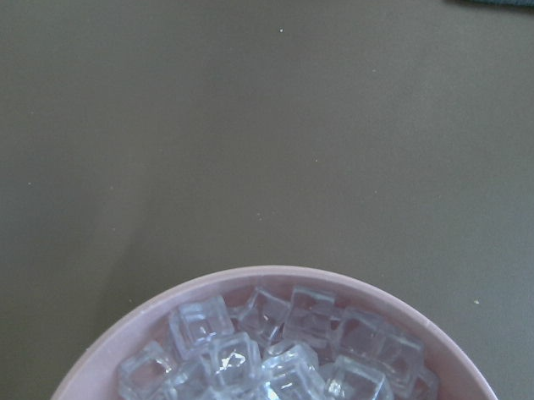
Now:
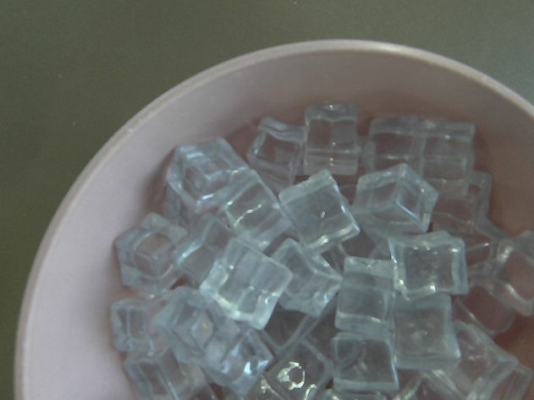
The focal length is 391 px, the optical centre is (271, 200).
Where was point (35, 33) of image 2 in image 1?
[104, 145]
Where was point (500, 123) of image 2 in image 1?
[442, 352]
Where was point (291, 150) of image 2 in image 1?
[275, 316]
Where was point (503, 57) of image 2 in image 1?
[495, 239]
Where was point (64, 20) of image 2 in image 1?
[128, 139]
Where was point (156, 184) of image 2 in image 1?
[161, 323]
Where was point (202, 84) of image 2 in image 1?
[206, 282]
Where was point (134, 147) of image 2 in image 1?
[146, 313]
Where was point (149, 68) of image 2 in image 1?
[186, 190]
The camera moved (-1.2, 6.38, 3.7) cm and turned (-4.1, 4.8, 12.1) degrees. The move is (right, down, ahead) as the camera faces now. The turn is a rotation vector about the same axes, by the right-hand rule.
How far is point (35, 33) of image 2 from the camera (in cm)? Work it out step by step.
Match in image 1: (104, 145)
Lens distortion: small
With the camera's turn undone = (104, 145) rotated by (4.1, -4.8, -12.1) degrees = (51, 155)
Disparity in y = 155 − 33 = 122 px
Pixels from centre = 155 − 200 = -45 px
Depth = (focal length × move down − pixels from centre × move ahead) ÷ disparity = (391 × 6.38 − (-45) × 3.7) ÷ 122 = (2494.58 − (-166.5)) ÷ 122 = 2661.08 ÷ 122 = 21.8 cm
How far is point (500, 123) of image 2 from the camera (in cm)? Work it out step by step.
Match in image 1: (442, 352)
Lens distortion: small
With the camera's turn undone = (442, 352) rotated by (4.1, -4.8, -12.1) degrees = (425, 283)
Disparity in y = 283 − 123 = 160 px
Pixels from centre = 283 − 200 = 83 px
Depth = (focal length × move down − pixels from centre × move ahead) ÷ disparity = (391 × 6.38 − 83 × 3.7) ÷ 160 = (2494.58 − 307.1) ÷ 160 = 2187.48 ÷ 160 = 13.7 cm
